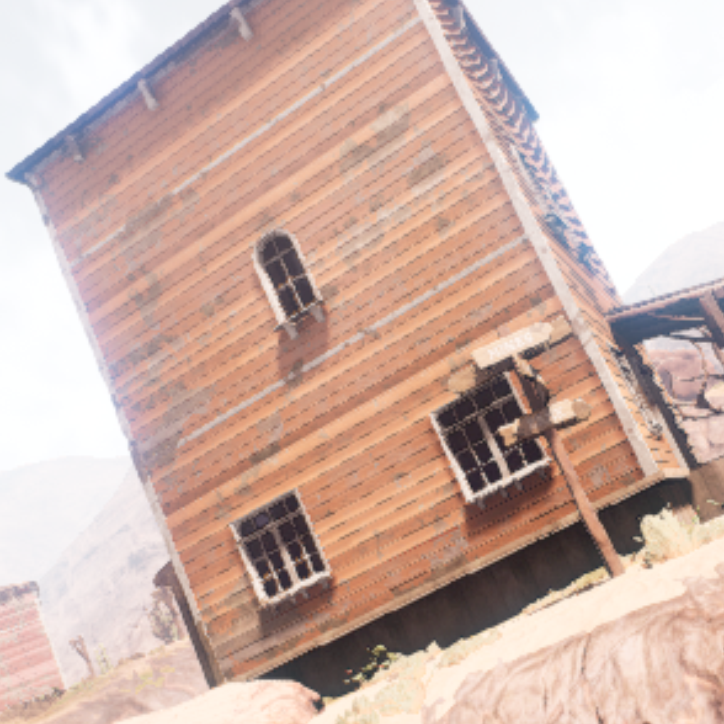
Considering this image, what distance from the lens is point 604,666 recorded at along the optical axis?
17.4 ft

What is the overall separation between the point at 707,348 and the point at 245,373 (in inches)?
2343

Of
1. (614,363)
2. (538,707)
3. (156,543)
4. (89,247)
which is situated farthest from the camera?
(156,543)

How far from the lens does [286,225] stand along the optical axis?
45.4 ft

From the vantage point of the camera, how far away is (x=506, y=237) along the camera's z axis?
1188 cm

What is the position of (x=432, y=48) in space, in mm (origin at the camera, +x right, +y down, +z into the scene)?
(1208, -4843, 12867)

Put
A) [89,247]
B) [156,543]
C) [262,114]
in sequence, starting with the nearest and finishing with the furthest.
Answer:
[262,114], [89,247], [156,543]

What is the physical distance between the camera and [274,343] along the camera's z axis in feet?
44.8

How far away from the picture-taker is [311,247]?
13.5 m

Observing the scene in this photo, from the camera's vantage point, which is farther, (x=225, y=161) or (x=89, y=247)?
(x=89, y=247)

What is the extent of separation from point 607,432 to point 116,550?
80.5 meters

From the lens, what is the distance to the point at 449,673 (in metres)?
6.73

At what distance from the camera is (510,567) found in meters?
11.3

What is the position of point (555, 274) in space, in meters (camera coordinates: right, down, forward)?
(2.86, -1.27, 11.39)

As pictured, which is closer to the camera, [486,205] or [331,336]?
[486,205]

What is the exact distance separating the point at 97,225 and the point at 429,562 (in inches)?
344

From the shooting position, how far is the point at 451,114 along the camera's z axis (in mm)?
12560

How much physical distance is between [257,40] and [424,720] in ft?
39.1

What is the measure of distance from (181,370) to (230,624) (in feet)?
14.4

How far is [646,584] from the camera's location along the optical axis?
5.86 meters

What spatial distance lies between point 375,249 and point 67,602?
81.3 meters

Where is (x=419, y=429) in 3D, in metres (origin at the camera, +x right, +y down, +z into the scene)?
(0.94, 1.06, 12.17)
